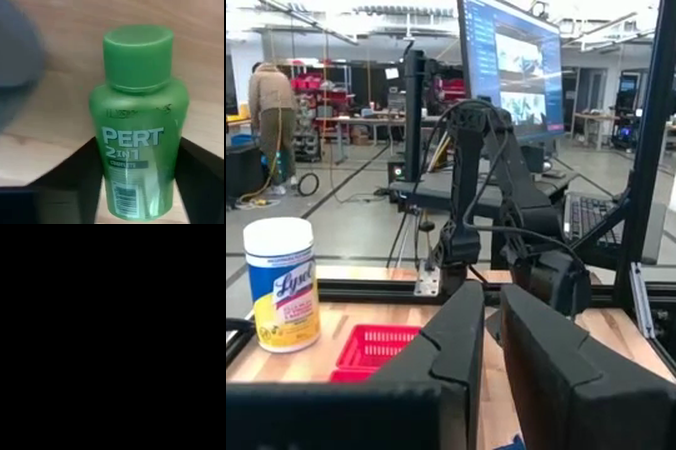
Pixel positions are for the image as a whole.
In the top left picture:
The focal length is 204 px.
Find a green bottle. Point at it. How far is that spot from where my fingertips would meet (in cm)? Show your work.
Where the fingertips would meet: at (141, 146), depth: about 10.9 cm
Green bottle: at (138, 124), depth: about 7.3 cm
Ahead = object depth - fingertip depth = 7.3 - 10.9 = -3.6 cm
Right of the fingertips: about -0.5 cm
Down from the fingertips: about -1.4 cm
Straight-line distance = sqrt(ahead^2 + right^2 + down^2) = sqrt((-3.6)^2 + (-0.5)^2 + (-1.4)^2) = 3.9 cm
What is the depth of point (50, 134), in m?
0.12
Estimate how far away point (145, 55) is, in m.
0.07
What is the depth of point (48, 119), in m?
0.11
